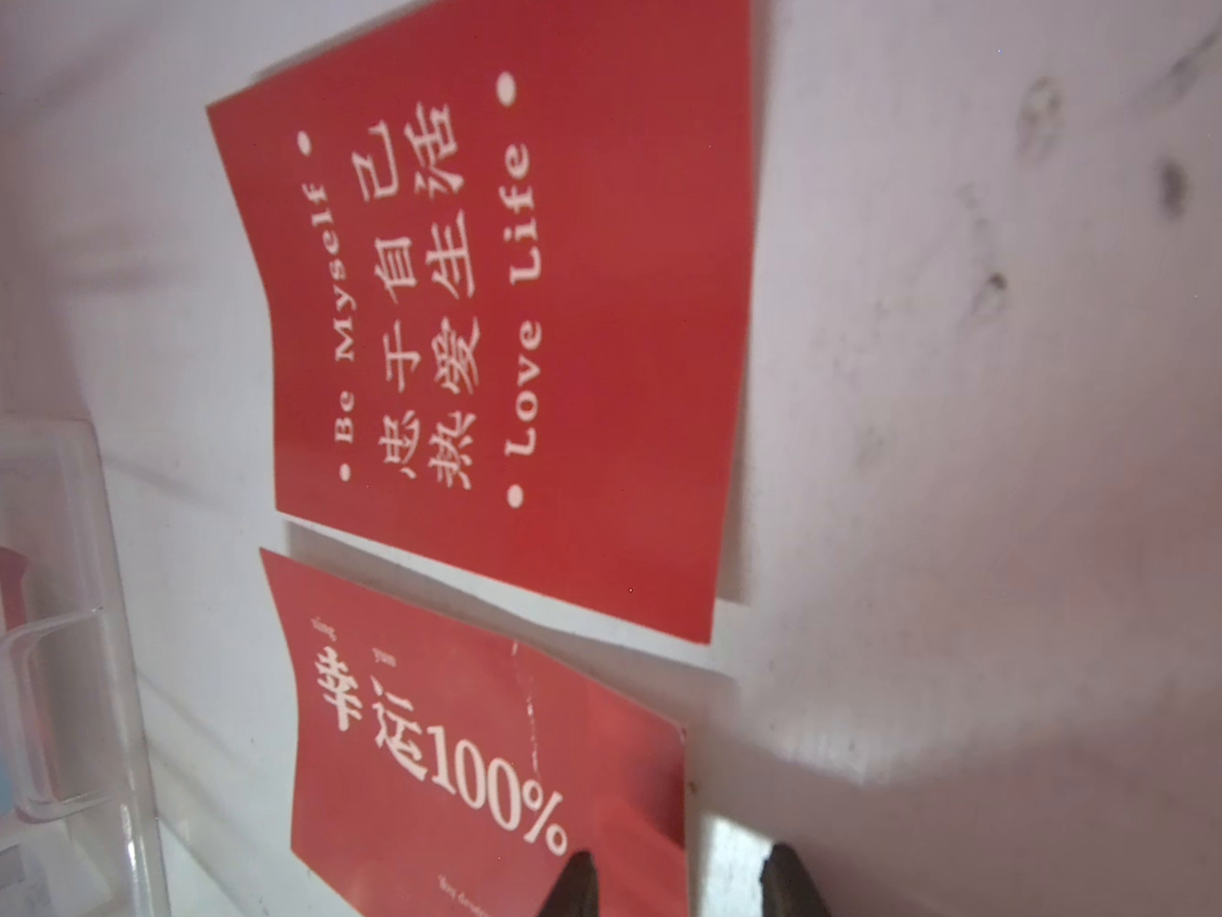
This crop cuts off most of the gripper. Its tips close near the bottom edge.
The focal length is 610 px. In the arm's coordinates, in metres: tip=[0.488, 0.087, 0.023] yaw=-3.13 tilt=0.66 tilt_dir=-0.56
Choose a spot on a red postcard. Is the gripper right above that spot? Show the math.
Red postcard: pixel (493, 173)
Spot straight below the gripper: (723, 847)
Error right in the picture ≈ -0.045 m
Error up in the picture ≈ 0.108 m
Picture right, in the arm's axes = (cos(yaw), sin(yaw)) = (cos(-3.13), sin(-3.13)) = (-1.000, -0.012)
Picture up, in the arm's axes = (-sin(yaw), cos(yaw)) = (0.012, -1.000)
Move = error right · picture right + error up · picture up = -0.045 · (-1.000, -0.012) + 0.108 · (0.012, -1.000) = (0.046, -0.107) m
Goal = tip + move = (0.488, 0.087) + (0.046, -0.107) = (0.534, -0.020) m
Length of the move = √(0.046² + (-0.107)²) = 0.116 m
Lined up (within 0.02 m)? 0.116 ≥ 0.02, so no
